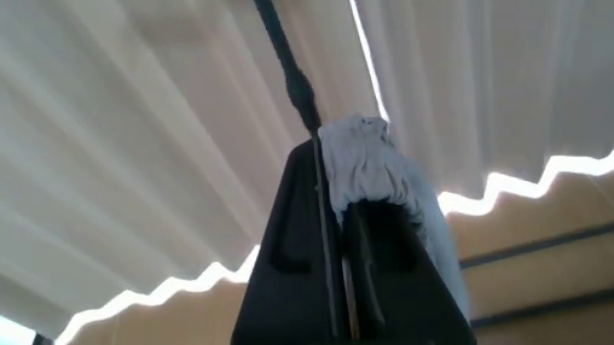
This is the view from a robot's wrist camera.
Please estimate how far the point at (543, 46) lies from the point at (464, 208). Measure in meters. That's roughly 0.544 m.
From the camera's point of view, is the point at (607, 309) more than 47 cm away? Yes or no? Yes.
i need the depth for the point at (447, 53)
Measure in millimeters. I'd say 845 mm.
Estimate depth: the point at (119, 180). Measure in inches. The point at (119, 180) sits about 39.2 in away.
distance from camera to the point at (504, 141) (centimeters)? 108.0 cm from the camera.
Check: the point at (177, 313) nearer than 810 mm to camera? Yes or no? No.
